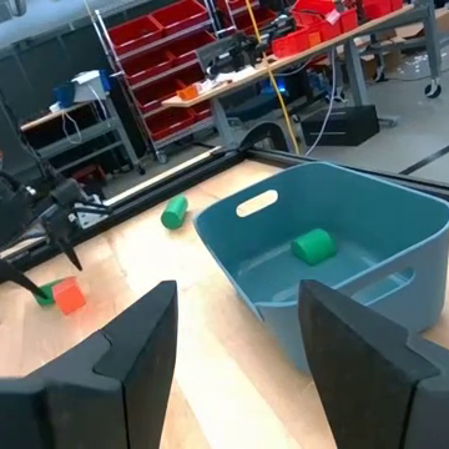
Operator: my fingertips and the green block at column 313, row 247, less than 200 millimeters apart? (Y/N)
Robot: N.
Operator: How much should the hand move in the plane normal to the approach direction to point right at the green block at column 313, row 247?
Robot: Right by 103 millimeters / down by 101 millimeters.
